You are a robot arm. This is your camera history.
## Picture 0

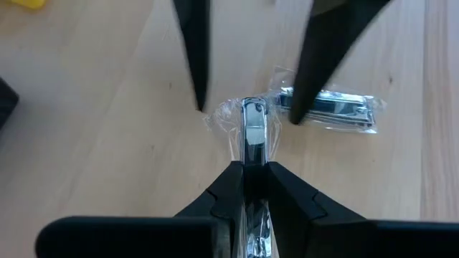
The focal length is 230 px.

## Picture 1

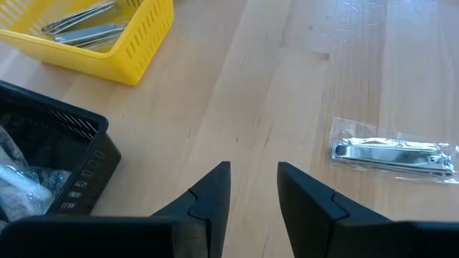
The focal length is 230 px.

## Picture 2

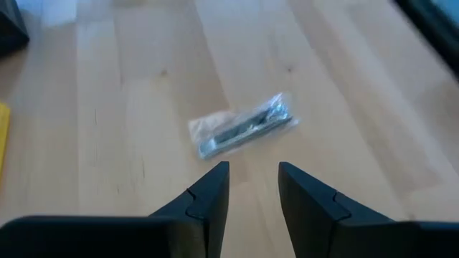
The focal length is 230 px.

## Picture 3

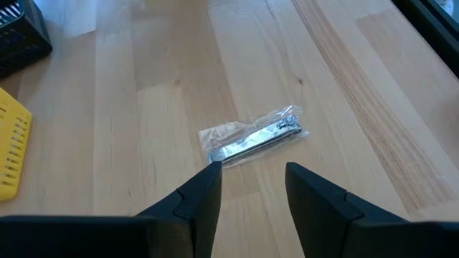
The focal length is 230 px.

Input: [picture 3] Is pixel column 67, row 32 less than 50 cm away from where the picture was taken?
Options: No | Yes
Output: Yes
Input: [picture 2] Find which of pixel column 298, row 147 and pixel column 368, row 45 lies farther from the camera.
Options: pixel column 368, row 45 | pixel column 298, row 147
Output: pixel column 368, row 45
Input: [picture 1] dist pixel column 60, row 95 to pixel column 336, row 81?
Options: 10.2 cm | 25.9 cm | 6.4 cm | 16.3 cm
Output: 25.9 cm
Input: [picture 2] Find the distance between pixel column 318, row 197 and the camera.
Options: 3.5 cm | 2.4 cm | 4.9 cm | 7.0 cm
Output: 7.0 cm
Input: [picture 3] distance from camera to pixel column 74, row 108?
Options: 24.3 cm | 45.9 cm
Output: 24.3 cm
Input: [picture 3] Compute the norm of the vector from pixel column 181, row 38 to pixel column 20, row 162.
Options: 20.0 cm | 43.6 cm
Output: 20.0 cm
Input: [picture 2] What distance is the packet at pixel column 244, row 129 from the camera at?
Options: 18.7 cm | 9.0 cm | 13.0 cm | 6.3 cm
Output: 18.7 cm
